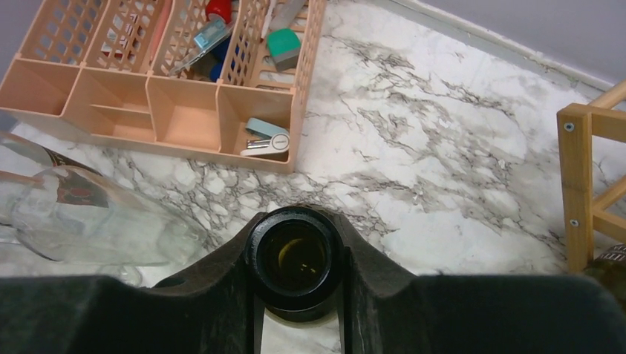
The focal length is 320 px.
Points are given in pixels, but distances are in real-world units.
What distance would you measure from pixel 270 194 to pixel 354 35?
258 millimetres

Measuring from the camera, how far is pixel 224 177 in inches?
16.01

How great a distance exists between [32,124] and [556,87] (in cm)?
66.4

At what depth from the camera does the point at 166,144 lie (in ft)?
1.238

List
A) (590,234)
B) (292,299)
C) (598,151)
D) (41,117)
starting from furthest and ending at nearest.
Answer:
(598,151) → (41,117) → (590,234) → (292,299)

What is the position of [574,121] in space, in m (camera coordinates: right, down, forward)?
(0.194, -0.041, 0.236)

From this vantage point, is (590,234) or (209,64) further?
(209,64)

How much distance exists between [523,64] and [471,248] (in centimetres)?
26.7

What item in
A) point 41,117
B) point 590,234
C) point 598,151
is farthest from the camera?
point 598,151

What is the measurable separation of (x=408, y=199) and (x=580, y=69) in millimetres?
304

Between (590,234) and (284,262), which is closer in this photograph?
(284,262)

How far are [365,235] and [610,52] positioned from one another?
38.3cm

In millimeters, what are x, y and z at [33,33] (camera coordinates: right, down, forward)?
(-326, -168, 375)

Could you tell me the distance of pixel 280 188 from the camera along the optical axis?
0.399 m

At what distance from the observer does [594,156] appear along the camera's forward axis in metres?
0.393

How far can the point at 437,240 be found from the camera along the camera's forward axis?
1.224 ft

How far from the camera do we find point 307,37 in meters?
0.368

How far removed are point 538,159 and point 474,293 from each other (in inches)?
17.72

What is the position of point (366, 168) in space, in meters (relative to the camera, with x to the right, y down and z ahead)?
(0.067, -0.010, 0.402)

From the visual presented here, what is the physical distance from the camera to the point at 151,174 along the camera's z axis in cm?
41.2

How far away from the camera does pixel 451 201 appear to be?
0.385m

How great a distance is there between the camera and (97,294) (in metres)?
0.033

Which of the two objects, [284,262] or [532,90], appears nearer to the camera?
[284,262]
